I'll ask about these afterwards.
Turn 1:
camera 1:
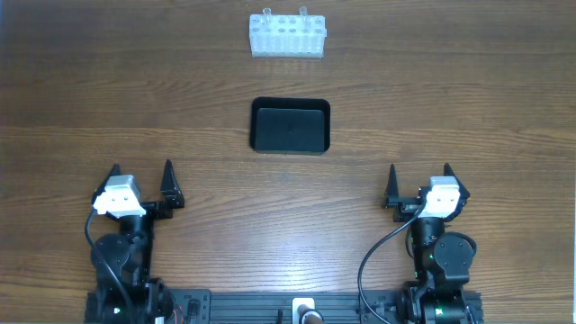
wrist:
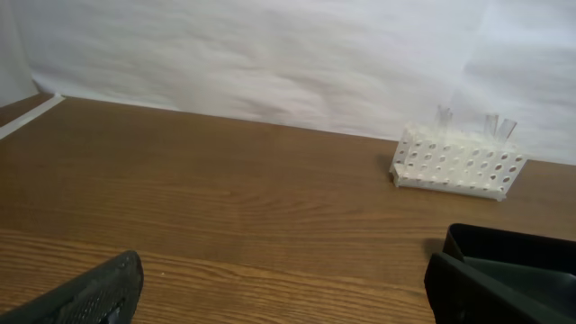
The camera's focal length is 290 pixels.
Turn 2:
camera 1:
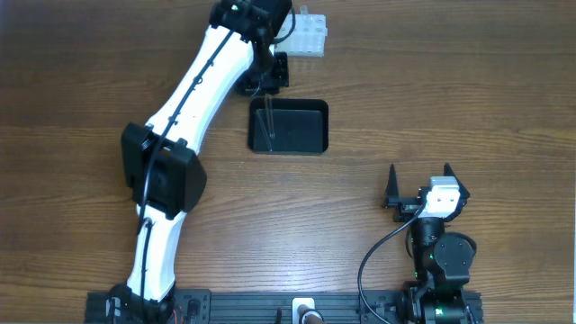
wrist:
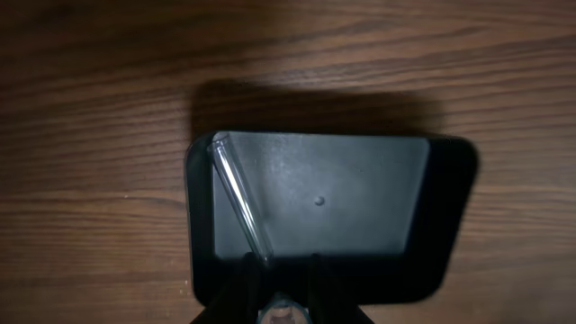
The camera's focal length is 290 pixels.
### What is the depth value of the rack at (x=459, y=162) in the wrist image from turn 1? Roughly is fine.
453 mm

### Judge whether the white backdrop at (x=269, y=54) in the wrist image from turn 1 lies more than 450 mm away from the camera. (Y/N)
Y

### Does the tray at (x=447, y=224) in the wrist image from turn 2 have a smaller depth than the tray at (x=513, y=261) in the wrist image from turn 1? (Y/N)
Y

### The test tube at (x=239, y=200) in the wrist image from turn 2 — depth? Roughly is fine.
211 mm

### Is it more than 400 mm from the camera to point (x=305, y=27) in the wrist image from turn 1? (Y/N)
Y

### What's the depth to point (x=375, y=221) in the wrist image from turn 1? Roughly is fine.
395 mm

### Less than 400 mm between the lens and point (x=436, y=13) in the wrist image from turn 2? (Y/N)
Y

